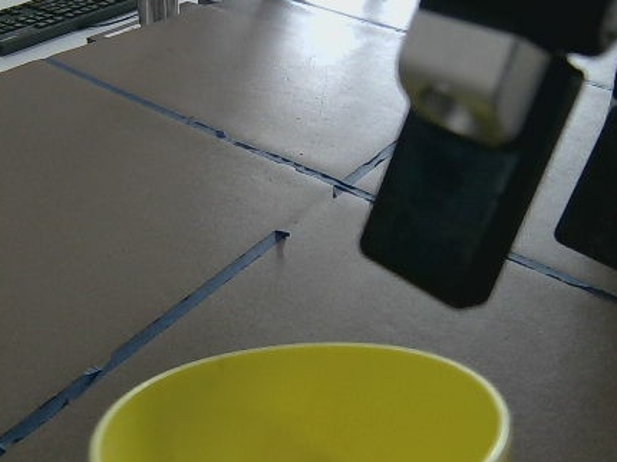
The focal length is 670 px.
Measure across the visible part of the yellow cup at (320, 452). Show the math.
Actual size ≈ 8.0 cm
Edge pixels: (89, 452), (508, 452)
Size in the image = 508 − 89 = 419 px
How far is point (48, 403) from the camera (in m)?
0.360
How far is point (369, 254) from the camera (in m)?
0.118
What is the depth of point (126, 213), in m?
0.514
